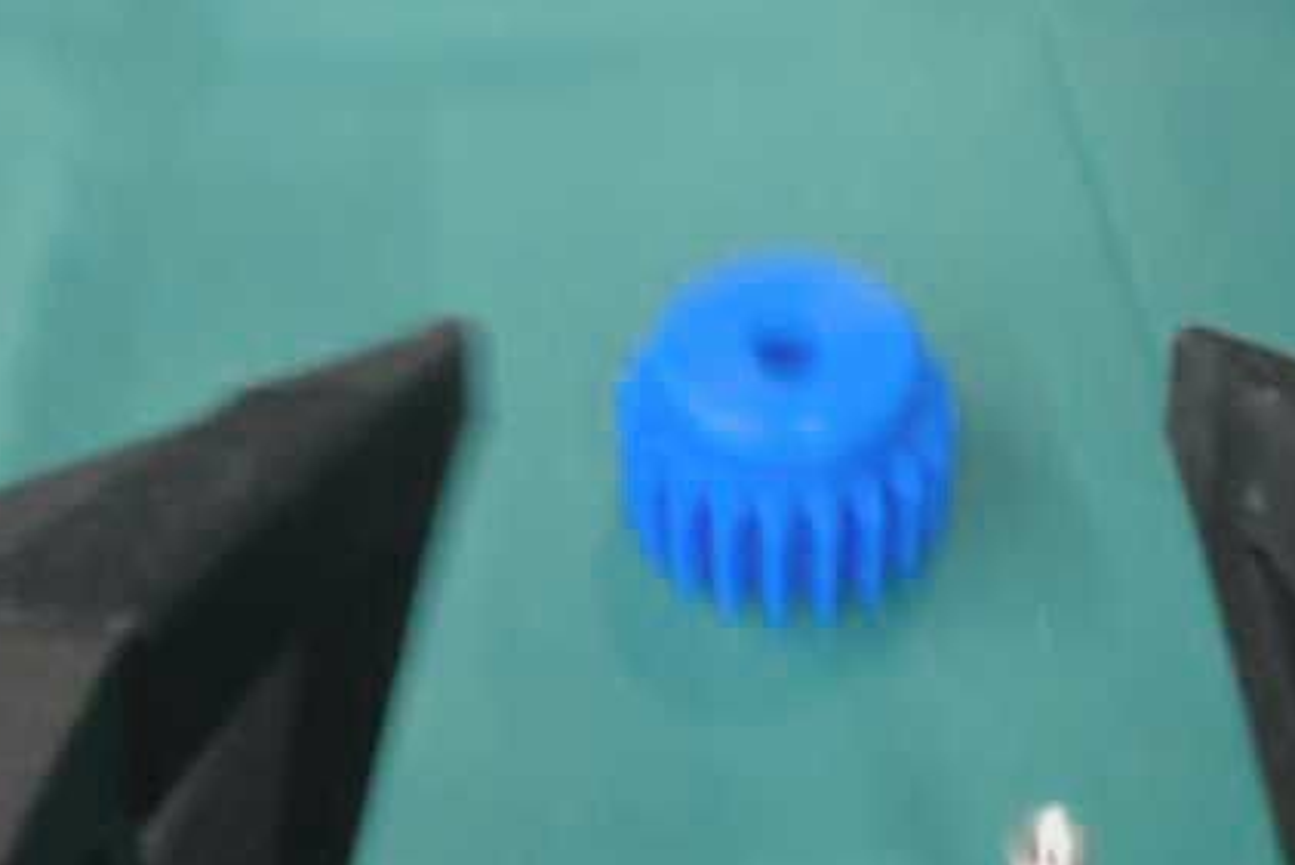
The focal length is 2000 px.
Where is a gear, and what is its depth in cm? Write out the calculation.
Location: (779, 432)
Opposite edges: (785, 257), (785, 623)
Apparent size = 623 - 257 = 366 px
Actual size ≈ 7.0 cm
Distance = focal length * actual size / apparent size = 2000 * 7.0 / 366 = 38.3 cm
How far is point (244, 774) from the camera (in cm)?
12.3
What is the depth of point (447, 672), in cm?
37.0
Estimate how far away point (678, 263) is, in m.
0.451
